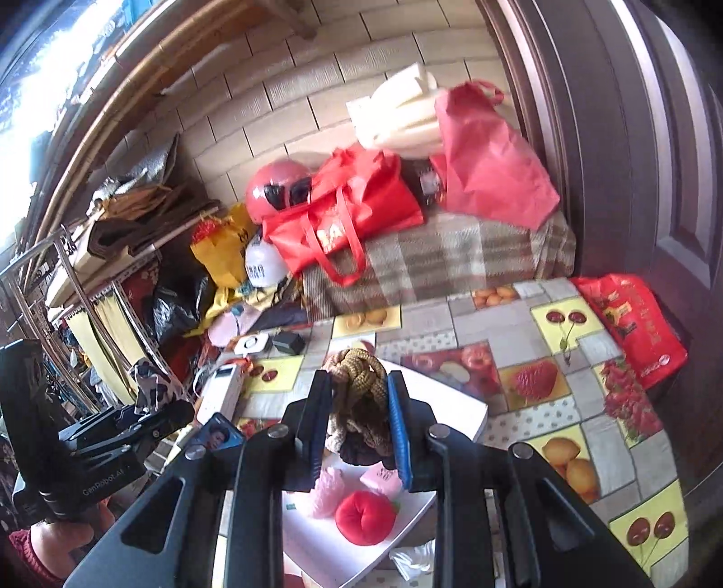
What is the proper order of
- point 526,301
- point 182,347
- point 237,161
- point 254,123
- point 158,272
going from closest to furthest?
point 526,301
point 254,123
point 237,161
point 158,272
point 182,347

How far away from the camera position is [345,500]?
26.5 centimetres

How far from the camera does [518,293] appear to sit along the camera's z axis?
512 millimetres

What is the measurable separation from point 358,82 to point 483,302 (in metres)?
0.785

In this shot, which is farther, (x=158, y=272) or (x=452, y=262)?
(x=158, y=272)

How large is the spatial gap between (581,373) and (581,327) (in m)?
0.107

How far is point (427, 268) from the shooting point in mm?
670

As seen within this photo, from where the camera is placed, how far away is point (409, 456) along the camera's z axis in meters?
0.068

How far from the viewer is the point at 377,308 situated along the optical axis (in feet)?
2.528

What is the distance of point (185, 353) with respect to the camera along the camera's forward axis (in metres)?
1.081

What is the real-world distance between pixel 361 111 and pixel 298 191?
29.2 cm

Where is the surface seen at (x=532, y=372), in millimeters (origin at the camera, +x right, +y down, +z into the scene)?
(271, 104, 366)

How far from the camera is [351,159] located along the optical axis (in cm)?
63.5

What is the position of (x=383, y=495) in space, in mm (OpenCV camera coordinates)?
(30, 223, 273)

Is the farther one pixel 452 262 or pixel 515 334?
pixel 452 262

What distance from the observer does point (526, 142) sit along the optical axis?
478 millimetres

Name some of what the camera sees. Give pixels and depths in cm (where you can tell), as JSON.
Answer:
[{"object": "fruit-pattern cloth", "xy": [560, 362], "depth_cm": 35.4}, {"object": "red plush ball", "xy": [365, 513], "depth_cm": 24.3}, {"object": "small pink pack", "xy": [381, 479], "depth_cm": 28.9}, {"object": "white tray", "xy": [456, 407], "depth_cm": 34.9}, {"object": "brown knotted rope toy", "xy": [359, 389]}]

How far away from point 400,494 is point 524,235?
56.4 cm
